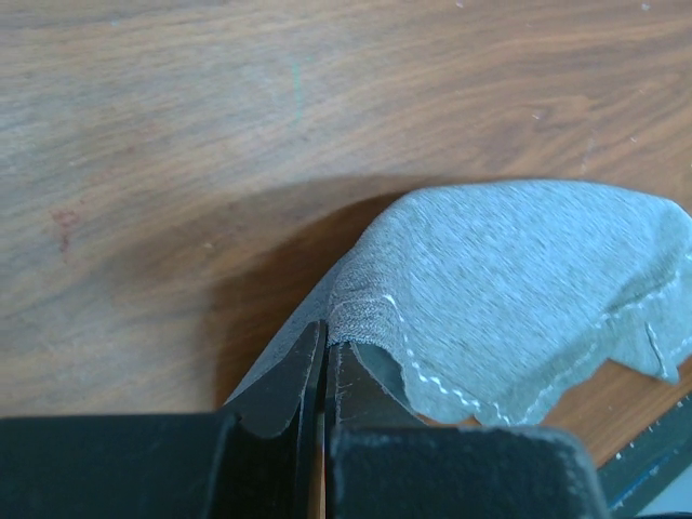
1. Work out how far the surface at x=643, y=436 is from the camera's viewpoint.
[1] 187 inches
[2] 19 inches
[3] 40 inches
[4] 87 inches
2
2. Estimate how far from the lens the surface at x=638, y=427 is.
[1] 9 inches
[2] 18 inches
2
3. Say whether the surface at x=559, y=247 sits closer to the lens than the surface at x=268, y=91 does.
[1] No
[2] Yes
1
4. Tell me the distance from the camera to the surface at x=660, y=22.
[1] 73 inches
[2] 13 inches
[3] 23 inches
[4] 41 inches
2
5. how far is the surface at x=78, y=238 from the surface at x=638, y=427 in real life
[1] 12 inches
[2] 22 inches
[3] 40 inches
2
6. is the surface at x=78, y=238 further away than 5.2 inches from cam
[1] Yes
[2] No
1
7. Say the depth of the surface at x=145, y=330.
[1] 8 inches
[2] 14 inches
1
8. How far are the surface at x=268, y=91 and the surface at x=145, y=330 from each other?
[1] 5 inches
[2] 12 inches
1
